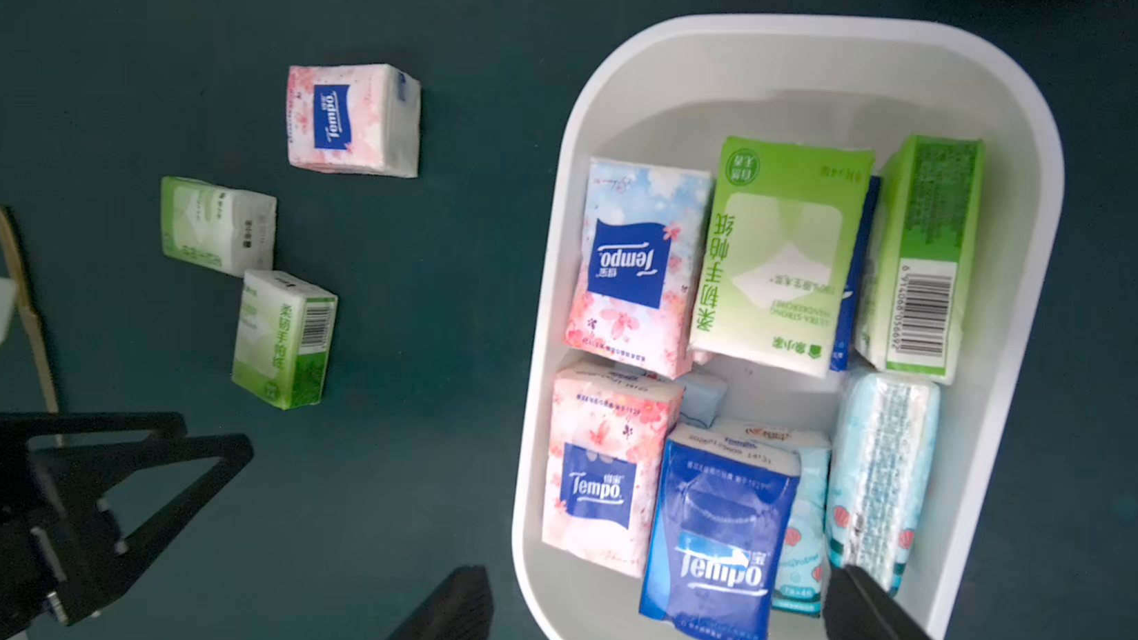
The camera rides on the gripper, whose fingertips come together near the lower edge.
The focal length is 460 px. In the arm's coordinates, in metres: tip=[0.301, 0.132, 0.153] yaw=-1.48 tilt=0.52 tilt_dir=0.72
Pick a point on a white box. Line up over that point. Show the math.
White box: pixel (1009, 111)
Spot straight below the gripper: (727, 468)
Offset right in the image: about 0.084 m
Offset up in the image: about 0.114 m
Image right, in the arm's axes = (cos(yaw), sin(yaw)) = (cos(-1.48), sin(-1.48)) = (0.091, -0.996)
Image up, in the arm's axes = (-sin(yaw), cos(yaw)) = (0.996, 0.091)
Move = offset right * image right + offset up * image up = 0.084 * (0.091, -0.996) + 0.114 * (0.996, 0.091) = (0.121, -0.073) m
Target = tip + move = (0.301, 0.132) + (0.121, -0.073) = (0.422, 0.059) m
Distance to move = sqrt(0.121^2 + (-0.073)^2) = 0.141 m
Lined up before the move (within 0.02 m)? 0.141 >= 0.02, so no
